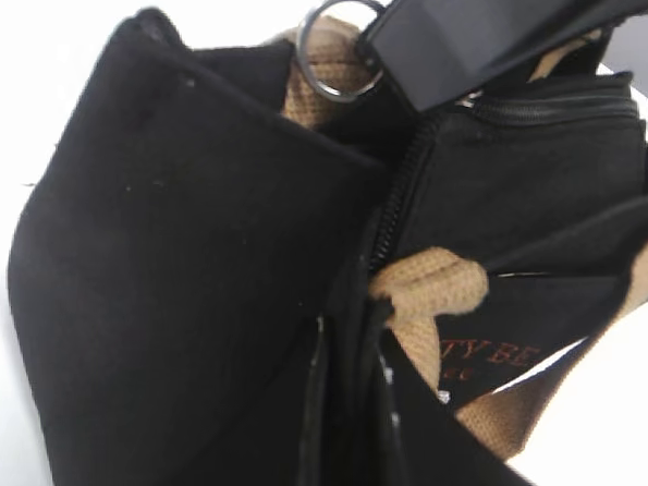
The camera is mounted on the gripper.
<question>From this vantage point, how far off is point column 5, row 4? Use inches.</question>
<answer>13.5in.</answer>
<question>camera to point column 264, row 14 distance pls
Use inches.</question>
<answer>15.8in.</answer>
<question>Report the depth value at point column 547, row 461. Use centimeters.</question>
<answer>28.9cm.</answer>
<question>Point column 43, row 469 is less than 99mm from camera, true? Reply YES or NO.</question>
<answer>NO.</answer>
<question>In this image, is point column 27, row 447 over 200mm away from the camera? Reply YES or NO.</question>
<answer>YES.</answer>
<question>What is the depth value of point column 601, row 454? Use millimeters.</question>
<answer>297mm.</answer>
